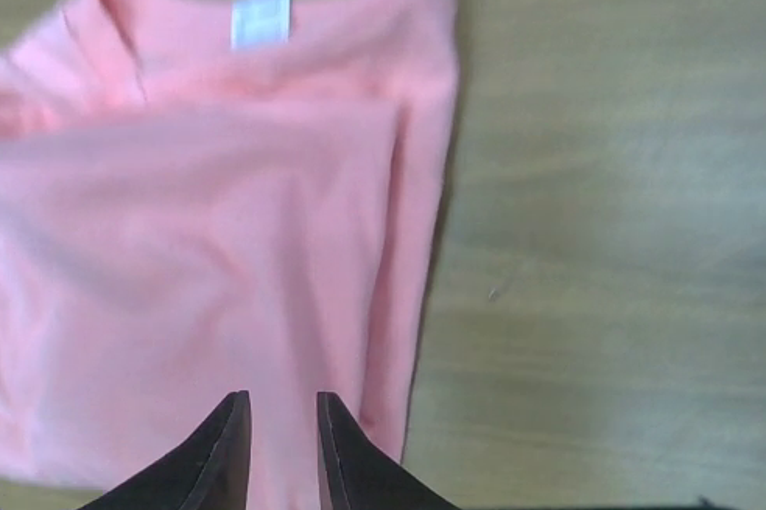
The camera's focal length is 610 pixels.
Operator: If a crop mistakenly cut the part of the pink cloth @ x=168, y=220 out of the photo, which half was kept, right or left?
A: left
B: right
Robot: B
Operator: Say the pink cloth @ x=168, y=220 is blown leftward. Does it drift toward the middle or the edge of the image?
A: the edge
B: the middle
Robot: A
